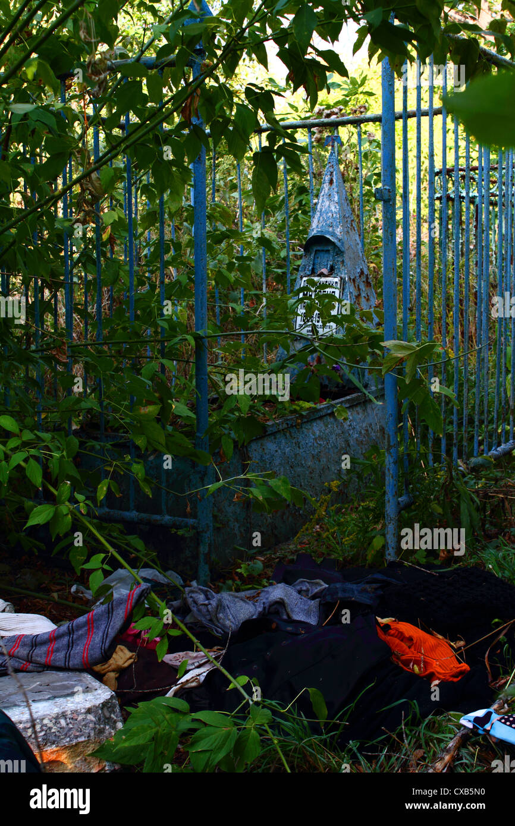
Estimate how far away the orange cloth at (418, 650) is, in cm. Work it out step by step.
Endpoints: (376, 625), (470, 669)
Real span ≈ 35.8 cm
Span in the image = √((470 - 376)² + (669 - 625)²) = 104 px
Focal length ≈ 650 px
Distance from the camera = focal length × real span / span in the image = 650 × 35.8 / 104 = 223.7 cm
